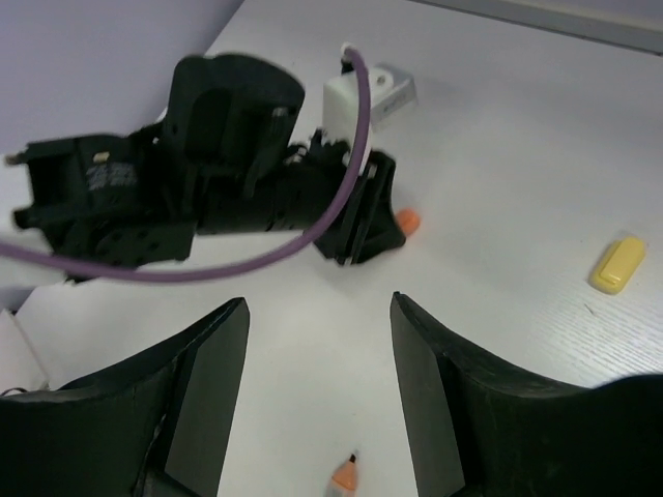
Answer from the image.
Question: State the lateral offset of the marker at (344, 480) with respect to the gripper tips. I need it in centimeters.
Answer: right: 1.5 centimeters

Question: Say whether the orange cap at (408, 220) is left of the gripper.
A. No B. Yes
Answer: A. No

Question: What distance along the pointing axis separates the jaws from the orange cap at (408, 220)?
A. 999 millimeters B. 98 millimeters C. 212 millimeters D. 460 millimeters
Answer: C. 212 millimeters

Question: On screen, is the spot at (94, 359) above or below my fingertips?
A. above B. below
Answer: B. below

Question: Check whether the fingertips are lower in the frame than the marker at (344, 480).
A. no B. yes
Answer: A. no

